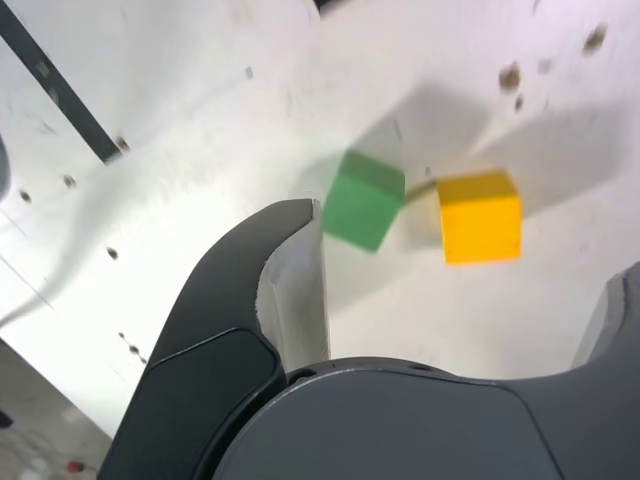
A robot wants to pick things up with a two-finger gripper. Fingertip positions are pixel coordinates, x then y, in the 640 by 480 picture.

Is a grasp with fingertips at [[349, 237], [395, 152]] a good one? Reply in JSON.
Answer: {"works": true}

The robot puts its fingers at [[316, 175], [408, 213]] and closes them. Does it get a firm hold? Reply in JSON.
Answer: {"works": true}

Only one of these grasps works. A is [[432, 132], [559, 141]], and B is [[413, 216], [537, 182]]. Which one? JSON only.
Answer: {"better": "B", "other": "misses"}

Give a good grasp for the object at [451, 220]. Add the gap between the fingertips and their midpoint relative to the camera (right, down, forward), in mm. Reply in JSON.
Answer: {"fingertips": [[420, 216], [530, 202]], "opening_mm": 62, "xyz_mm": [94, -19, 234]}

